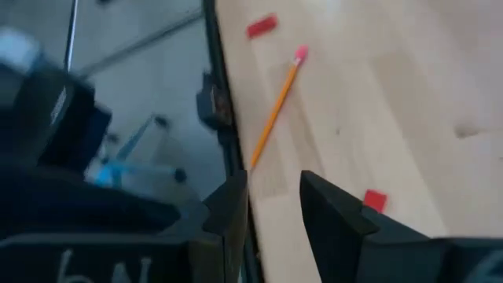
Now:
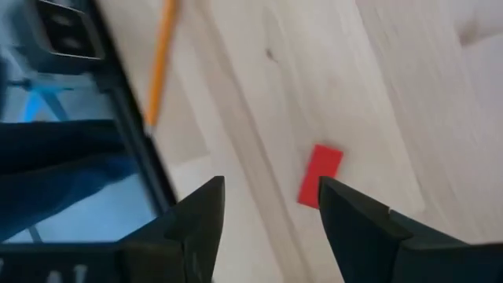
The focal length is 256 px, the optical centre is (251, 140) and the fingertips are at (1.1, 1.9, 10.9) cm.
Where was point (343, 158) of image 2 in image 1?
[387, 200]
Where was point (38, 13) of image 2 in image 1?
[214, 95]
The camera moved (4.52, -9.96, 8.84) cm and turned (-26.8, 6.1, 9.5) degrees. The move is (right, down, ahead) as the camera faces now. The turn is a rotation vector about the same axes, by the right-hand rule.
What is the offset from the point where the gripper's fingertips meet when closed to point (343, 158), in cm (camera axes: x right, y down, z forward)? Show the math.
In image 1: (387, 200)
Lens distortion: small
Without the rotation = (387, 200) rotated by (26.8, -6.1, -9.5) degrees = (354, 58)
Shift in y = 58 - 158 = -100 px
Pixels from centre = 58 - 140 = -82 px
Depth = (focal length × move down - pixels from centre × move ahead) / shift = (256 × (-9.96) - (-82) × 8.84) / (-100) = (-2549.76 - (-724.88)) / (-100) = -1824.88 / (-100) = 18.2 cm
Right of the camera = (x - centre x) × depth / focal length = (343 - 251) × 18.2 / 256 = 6.5 cm
Down from the camera = (y - centre y) × depth / focal length = (158 - 140) × 18.2 / 256 = 1.3 cm
From the fingertips = (right, down, depth) - fingertips = (6.5, 1.3, 18.2) - (1.1, 1.9, 10.9) = (5.4, -0.6, 7.3) cm
Between the fingers? no
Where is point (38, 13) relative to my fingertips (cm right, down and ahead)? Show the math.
In image 1: (214, 95)
Lens distortion: small
Without the rotation = (214, 95) rotated by (26.8, -6.1, -9.5) degrees = (153, -42)
Shift in x = 153 - 38 = 115 px
Pixels from centre = 153 - 251 = -98 px
Depth = (focal length × move right - pixels from centre × move ahead) / shift = (256 × 4.52 - (-98) × 8.84) / 115 = (1157.12 - (-866.32)) / 115 = 2023.44 / 115 = 17.6 cm
Right of the camera ≈ -14.8 cm
Down from the camera ≈ -8.8 cm
From the fingertips = (right, down, depth) - fingertips = (-14.8, -8.8, 17.6) - (1.1, 1.9, 10.9) = (-15.9, -10.7, 6.7) cm
Between the fingers? no
